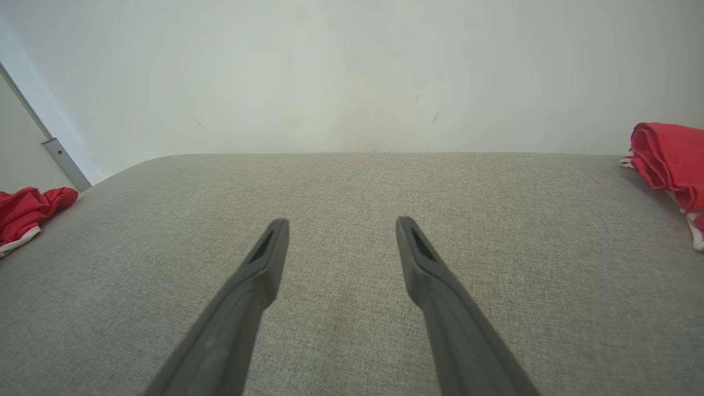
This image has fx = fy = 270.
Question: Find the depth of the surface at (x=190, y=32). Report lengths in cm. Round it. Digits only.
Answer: 52

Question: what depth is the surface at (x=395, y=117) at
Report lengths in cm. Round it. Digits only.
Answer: 48

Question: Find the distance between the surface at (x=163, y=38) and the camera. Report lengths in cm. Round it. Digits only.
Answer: 55

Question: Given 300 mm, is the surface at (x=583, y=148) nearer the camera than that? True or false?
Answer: false

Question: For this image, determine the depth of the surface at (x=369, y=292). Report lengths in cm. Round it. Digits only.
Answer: 17

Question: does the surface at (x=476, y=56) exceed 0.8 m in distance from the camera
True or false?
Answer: false

